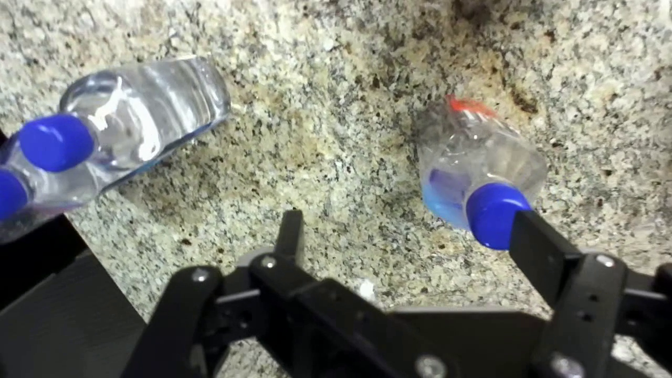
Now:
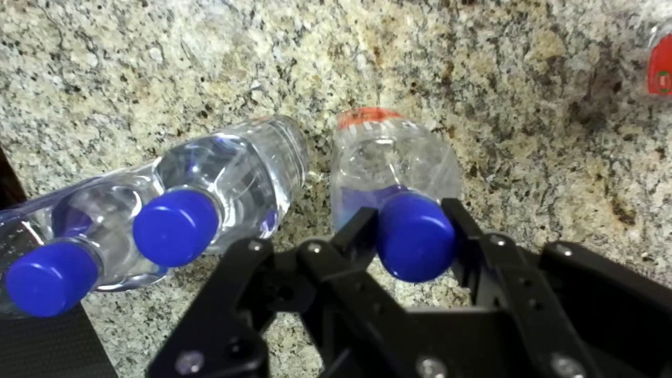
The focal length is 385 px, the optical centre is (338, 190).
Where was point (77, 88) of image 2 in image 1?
[36, 60]
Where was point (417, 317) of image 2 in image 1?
on the gripper
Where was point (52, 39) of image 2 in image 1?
[6, 21]
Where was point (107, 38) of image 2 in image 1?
[46, 11]
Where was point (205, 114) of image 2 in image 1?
hidden
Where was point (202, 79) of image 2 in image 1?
[129, 34]
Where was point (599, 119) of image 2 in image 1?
[483, 12]
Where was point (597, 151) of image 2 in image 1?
[488, 44]
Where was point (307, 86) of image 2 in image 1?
[214, 26]
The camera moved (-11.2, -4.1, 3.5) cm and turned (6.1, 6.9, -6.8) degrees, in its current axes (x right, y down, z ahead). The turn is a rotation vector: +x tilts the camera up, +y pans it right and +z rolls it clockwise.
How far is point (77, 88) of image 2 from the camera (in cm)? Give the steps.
Match in image 1: (36, 60)
Lens distortion: small
With the camera's turn undone = (36, 60) rotated by (-6.1, -6.9, 6.8) degrees = (-16, 53)
Shift in x = -16 - 77 = -93 px
Pixels from centre = -16 - 338 = -354 px
Depth = (focal length * move right - pixels from centre * move ahead) / shift = (385 * (-11.2) - (-354) * 3.5) / (-93) = (-4312 - (-1239)) / (-93) = -3073 / (-93) = 33.0 cm
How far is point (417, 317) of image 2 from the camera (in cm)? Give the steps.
Match in image 1: it moves with the camera, so can't triangulate
Estimated depth ~ 8.8 cm
